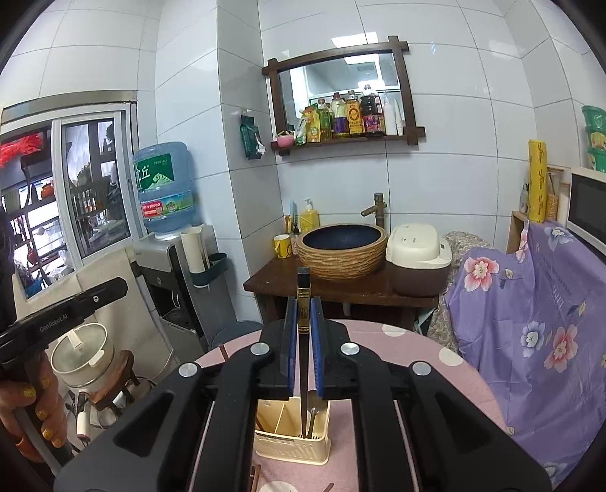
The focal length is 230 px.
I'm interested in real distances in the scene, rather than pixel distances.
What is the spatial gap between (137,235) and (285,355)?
1.243m

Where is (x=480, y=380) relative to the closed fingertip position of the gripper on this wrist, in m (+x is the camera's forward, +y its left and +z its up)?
(0.216, -0.404, -0.274)

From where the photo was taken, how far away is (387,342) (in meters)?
0.555

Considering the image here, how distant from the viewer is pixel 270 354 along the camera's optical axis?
0.077 meters

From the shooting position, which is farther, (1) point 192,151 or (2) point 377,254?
(1) point 192,151

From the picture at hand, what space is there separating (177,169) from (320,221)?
2.548 ft

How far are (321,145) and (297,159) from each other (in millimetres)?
189

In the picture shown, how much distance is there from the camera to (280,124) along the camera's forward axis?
3.719 ft

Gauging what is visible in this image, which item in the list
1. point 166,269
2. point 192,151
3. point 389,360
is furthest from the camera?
point 192,151

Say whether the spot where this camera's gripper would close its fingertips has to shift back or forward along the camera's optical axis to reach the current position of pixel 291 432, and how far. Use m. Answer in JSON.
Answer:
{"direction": "forward", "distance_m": 0.182}

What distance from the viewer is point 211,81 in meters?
0.778

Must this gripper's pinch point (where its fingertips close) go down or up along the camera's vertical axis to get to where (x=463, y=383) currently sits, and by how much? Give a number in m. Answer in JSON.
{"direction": "down", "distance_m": 0.276}

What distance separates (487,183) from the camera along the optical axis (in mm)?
853

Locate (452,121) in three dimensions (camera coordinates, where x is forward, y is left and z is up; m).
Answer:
(0.823, -0.712, 0.586)

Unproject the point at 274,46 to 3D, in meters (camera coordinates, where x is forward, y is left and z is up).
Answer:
(0.975, 0.166, 1.150)

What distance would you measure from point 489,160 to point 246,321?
1487 millimetres

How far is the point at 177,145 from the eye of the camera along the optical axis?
0.816 m

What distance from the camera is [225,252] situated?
3.499 feet

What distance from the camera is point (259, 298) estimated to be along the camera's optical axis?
111.0cm

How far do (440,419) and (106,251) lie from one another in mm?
1262

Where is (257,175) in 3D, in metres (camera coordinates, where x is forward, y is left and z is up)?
(1.093, 0.223, 0.342)

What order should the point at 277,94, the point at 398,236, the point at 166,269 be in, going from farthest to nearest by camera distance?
the point at 277,94, the point at 166,269, the point at 398,236

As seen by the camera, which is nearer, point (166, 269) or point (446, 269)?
point (446, 269)

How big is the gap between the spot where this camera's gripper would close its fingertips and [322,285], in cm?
77.5

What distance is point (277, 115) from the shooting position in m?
1.119

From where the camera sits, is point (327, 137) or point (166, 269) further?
point (327, 137)

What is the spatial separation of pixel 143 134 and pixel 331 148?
3.335ft
